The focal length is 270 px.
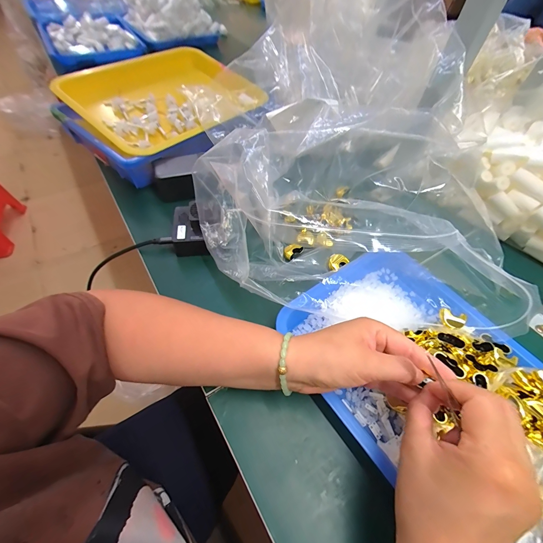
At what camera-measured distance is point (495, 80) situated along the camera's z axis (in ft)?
1.597

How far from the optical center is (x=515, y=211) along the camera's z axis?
408mm

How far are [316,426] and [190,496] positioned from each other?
1.224 ft

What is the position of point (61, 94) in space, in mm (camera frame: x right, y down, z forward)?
(-358, -301, 463)

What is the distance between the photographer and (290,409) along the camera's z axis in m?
0.289

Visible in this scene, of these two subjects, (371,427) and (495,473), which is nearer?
(495,473)

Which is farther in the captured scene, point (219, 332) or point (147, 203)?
point (147, 203)

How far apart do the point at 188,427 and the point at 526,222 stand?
66.5cm

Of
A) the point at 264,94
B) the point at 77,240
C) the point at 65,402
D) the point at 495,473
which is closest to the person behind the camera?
the point at 495,473

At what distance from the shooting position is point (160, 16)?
2.639 ft

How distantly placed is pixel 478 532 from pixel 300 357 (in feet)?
0.473

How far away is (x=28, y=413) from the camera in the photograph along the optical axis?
7.24 inches

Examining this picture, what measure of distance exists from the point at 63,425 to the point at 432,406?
0.997 feet

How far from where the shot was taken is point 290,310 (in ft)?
1.068

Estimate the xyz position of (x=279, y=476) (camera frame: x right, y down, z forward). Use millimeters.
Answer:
(7, 191, 254)

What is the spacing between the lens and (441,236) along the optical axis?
0.261 m

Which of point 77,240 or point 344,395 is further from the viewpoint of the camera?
point 77,240

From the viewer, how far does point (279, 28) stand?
0.458 m

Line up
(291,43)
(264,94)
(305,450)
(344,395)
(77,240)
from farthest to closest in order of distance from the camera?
1. (77,240)
2. (264,94)
3. (291,43)
4. (344,395)
5. (305,450)

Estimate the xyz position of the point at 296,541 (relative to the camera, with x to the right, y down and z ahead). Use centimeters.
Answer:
(2.1, 23.0, 23.2)

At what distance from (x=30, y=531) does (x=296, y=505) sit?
0.633 ft

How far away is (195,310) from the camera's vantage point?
0.277 metres

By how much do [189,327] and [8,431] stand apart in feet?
0.439
